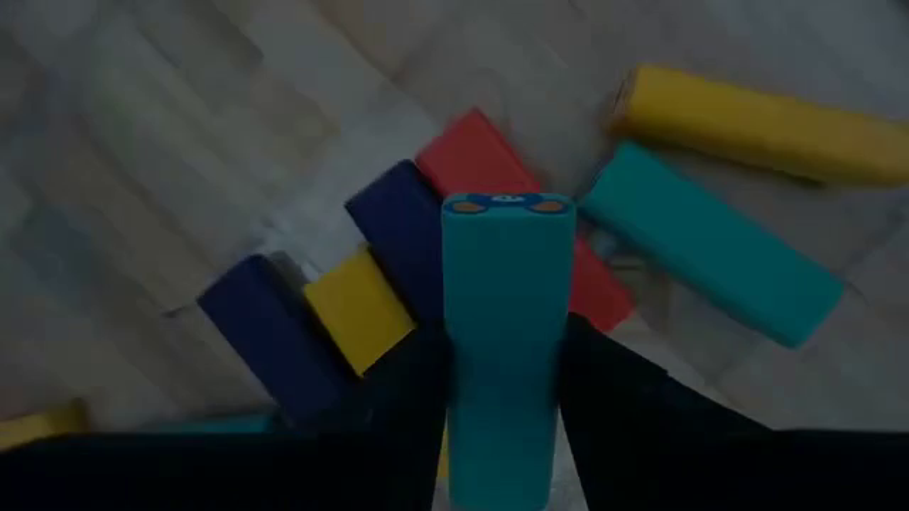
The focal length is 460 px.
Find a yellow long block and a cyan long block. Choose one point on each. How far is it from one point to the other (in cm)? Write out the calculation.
Yellow long block: at (818, 142), depth: about 11.6 cm
Cyan long block: at (774, 290), depth: about 12.7 cm
Offset across the image: about 3.8 cm
Depth offset = 12.7 - 11.6 = 1.1 cm
Straight-line distance = sqrt(offset across the image^2 + depth offset^2) = sqrt(3.8^2 + 1.1^2) = 4.0 cm
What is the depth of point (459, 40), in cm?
14.6
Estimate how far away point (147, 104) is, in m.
0.159
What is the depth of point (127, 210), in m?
0.164
